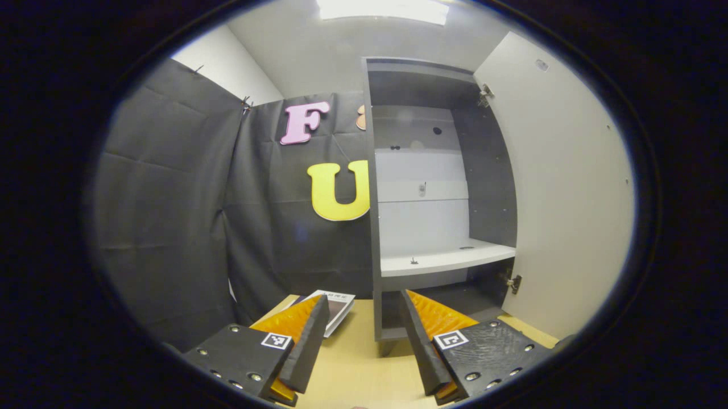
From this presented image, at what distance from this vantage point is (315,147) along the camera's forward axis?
96.5 cm

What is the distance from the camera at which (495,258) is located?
330mm

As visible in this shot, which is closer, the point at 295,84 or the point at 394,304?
the point at 394,304

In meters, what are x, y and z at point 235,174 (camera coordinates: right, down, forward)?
(-0.769, -0.220, 0.895)

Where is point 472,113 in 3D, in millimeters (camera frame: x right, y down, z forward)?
(413, -395, 503)

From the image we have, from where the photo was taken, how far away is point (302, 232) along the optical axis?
89.0 cm

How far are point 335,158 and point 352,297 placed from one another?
0.784 m

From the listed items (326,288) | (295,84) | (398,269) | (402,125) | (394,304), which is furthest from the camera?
(295,84)

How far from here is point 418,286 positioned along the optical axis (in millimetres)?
602

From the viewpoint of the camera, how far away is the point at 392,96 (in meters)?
0.598

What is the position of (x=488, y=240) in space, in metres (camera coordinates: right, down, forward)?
(0.422, 0.132, 0.491)

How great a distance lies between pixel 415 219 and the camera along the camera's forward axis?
639 mm

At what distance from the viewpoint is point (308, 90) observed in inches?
88.00

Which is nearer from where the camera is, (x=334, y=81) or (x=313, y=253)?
(x=313, y=253)

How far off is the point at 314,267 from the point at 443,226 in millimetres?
667

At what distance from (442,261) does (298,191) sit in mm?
792

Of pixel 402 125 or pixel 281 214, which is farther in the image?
pixel 281 214

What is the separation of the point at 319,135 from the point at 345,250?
2.464 ft

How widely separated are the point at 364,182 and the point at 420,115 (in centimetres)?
45.9

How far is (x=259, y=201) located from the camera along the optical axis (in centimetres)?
89.2

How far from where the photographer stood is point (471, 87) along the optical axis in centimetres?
42.8

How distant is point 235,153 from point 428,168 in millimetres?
1129

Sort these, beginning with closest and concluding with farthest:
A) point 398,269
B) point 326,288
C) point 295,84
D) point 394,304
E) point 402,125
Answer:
point 398,269
point 394,304
point 402,125
point 326,288
point 295,84
